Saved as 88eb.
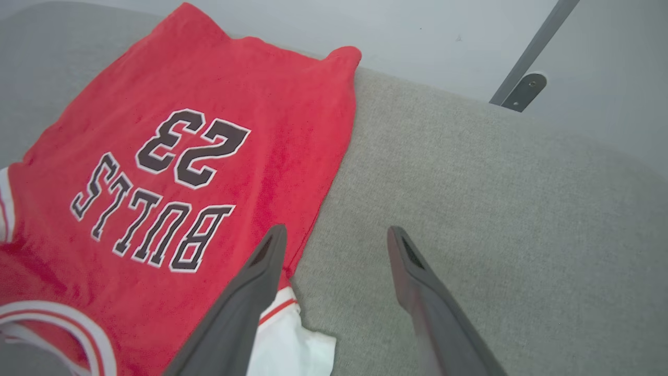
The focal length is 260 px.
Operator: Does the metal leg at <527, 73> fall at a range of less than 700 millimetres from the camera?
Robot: yep
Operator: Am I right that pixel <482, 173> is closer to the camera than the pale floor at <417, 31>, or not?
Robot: yep
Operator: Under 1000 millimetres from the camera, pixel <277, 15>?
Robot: yep
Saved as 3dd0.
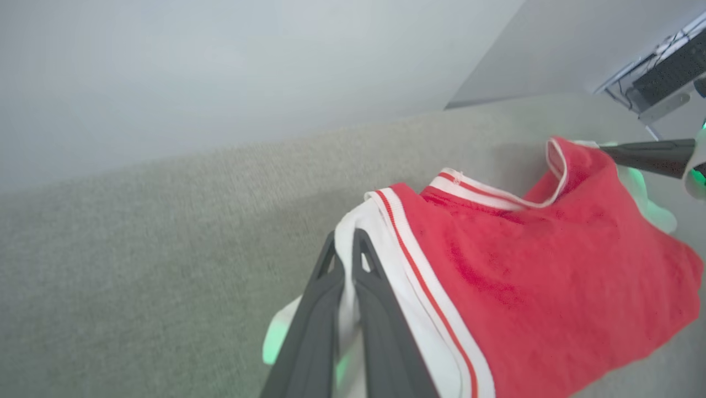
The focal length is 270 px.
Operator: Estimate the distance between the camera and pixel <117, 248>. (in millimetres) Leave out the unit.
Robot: 154
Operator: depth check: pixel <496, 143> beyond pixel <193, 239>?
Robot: yep
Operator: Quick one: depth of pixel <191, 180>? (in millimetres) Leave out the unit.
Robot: 186
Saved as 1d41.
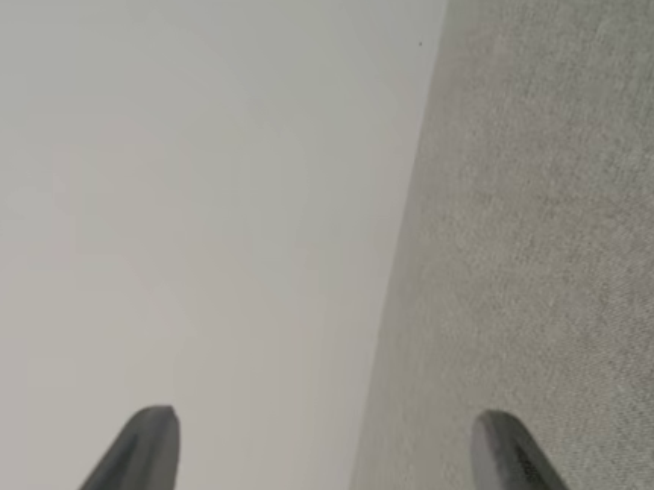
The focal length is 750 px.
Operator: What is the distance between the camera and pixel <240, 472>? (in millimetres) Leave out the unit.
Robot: 660
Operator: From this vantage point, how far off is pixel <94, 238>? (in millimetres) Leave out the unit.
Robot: 617
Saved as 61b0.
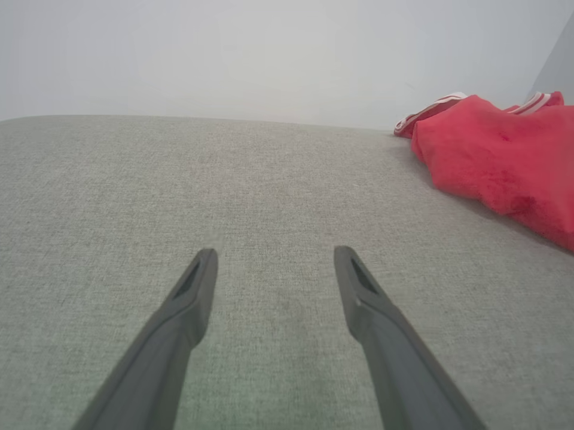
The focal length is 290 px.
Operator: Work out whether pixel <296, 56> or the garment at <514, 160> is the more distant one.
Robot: pixel <296, 56>
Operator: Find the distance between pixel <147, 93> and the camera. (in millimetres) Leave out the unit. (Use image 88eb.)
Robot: 311
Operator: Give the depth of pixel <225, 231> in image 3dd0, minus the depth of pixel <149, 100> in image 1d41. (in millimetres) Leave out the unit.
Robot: -420
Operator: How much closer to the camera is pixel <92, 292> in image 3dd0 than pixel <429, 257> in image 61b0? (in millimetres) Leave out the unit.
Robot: 58
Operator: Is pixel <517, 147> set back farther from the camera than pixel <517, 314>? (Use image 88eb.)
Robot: yep
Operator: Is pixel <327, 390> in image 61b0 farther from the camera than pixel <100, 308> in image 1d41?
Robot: nope
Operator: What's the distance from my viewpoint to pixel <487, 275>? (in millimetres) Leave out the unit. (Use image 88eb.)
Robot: 227
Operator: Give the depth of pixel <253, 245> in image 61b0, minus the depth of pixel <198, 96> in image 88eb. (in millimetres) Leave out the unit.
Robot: -113
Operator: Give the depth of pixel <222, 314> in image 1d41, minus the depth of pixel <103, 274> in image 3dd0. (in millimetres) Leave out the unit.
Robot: 486
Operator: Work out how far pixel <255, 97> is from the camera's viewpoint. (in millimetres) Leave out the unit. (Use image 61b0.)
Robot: 552
